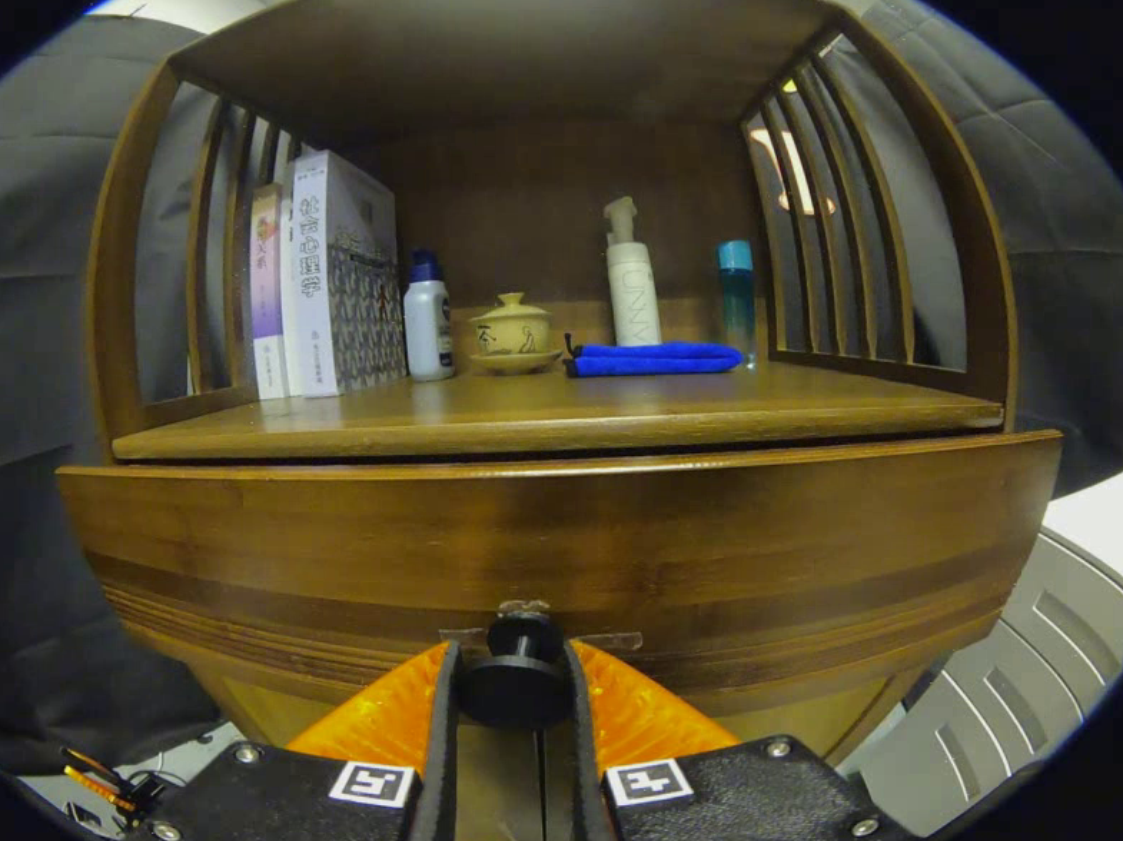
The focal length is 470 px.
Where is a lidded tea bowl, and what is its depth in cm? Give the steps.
Pixel: (512, 332)
Edge pixels: (473, 335), (553, 332)
Size in pixels = sqrt((553 - 473)^2 + (335 - 332)^2) = 80 px
Actual size: about 7.1 cm
Depth = focal length * actual size / size in pixels = 470 * 7.1 / 80 = 41.7 cm
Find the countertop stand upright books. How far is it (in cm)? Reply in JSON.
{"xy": [324, 275], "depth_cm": 32.4}
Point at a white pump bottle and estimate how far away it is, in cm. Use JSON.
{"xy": [633, 282], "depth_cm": 41.0}
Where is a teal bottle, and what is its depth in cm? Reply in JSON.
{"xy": [736, 292], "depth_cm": 39.0}
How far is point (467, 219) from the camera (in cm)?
48.1
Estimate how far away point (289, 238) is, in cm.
33.4
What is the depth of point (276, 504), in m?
0.173
